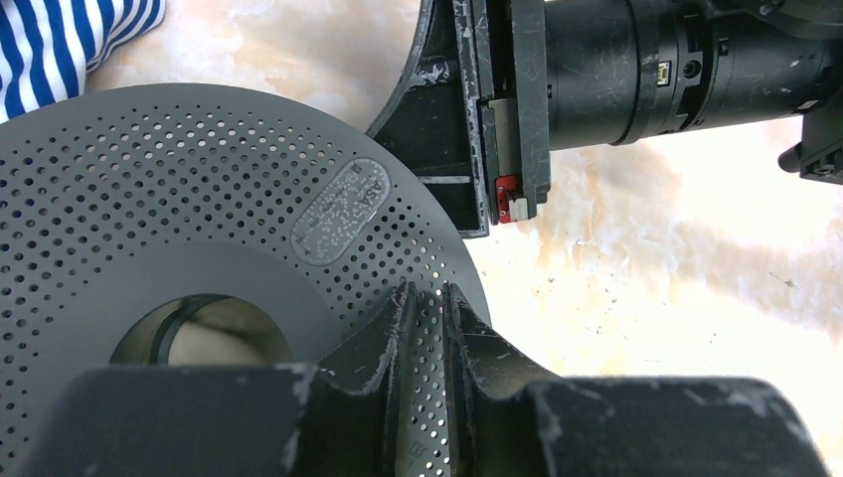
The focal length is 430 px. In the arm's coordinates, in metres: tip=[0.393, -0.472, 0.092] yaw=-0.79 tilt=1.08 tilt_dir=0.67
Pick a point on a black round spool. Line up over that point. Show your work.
Black round spool: at (165, 178)
Going straight down, the gripper lands at: (425, 295)
Gap right in the image ≈ -0.088 m
Gap up in the image ≈ 0.036 m
Image right, in the arm's axes = (cos(yaw), sin(yaw)) = (cos(-0.79), sin(-0.79)) = (0.704, -0.710)
Image up, in the arm's axes = (-sin(yaw), cos(yaw)) = (0.710, 0.704)
Move = gap right × image right + gap up × image up = -0.088 × (0.704, -0.710) + 0.036 × (0.710, 0.704) = (-0.036, 0.088) m
Target = tip + move = (0.393, -0.472) + (-0.036, 0.088) = (0.357, -0.384) m
Distance to move = √((-0.036)² + 0.088²) = 0.095 m
Lined up before the move (within 0.02 m)? 0.095 ≥ 0.02, so no
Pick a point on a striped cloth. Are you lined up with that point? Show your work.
Striped cloth: at (63, 35)
Going straight down, the gripper lands at: (425, 295)
Gap right in the image ≈ -0.141 m
Gap up in the image ≈ 0.100 m
Image right, in the arm's axes = (cos(yaw), sin(yaw)) = (cos(-0.79), sin(-0.79)) = (0.704, -0.710)
Image up, in the arm's axes = (-sin(yaw), cos(yaw)) = (0.710, 0.704)
Move = gap right × image right + gap up × image up = -0.141 × (0.704, -0.710) + 0.100 × (0.710, 0.704) = (-0.028, 0.171) m
Target = tip + move = (0.393, -0.472) + (-0.028, 0.171) = (0.365, -0.301) m
Distance to move = √((-0.028)² + 0.171²) = 0.173 m
Lined up (within 0.02 m)? 0.173 ≥ 0.02, so no
